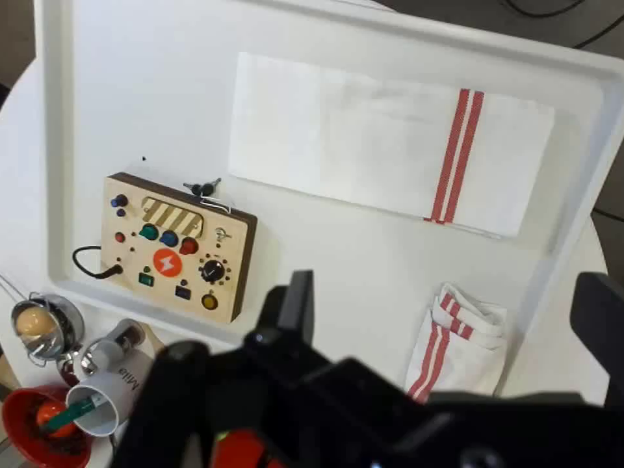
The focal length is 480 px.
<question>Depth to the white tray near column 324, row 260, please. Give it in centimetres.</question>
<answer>Maybe 59cm.</answer>
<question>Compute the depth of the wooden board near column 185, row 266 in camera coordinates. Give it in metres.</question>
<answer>About 0.62m.</answer>
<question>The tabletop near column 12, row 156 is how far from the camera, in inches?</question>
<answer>Close to 27in.</answer>
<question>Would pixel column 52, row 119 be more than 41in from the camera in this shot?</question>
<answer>no</answer>
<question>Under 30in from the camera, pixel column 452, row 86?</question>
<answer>yes</answer>
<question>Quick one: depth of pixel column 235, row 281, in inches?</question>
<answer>About 24in from the camera.</answer>
